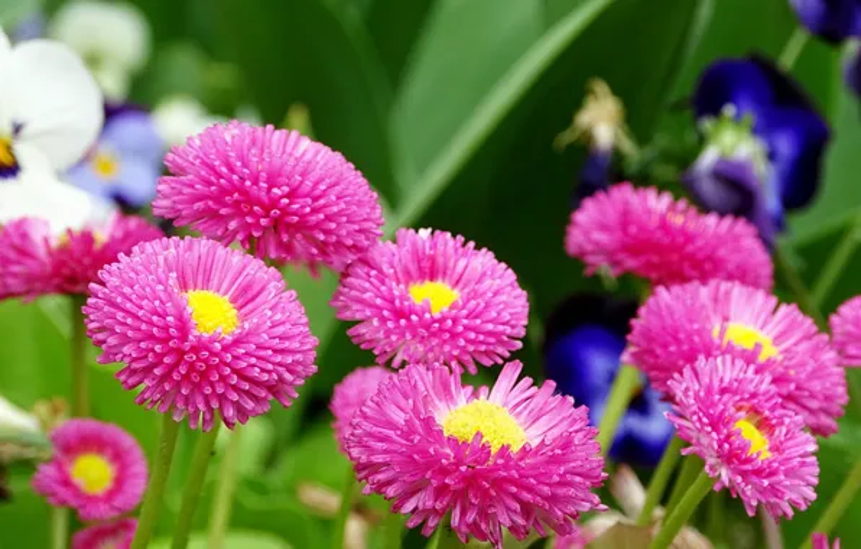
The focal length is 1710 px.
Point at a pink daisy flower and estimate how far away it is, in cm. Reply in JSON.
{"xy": [200, 331], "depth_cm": 26.8}
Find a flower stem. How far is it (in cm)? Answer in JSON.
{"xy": [78, 359], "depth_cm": 37.5}
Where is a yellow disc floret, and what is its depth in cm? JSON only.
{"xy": [484, 425], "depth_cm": 27.3}
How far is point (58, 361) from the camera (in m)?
0.495
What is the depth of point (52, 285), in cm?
33.9
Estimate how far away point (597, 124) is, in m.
0.526
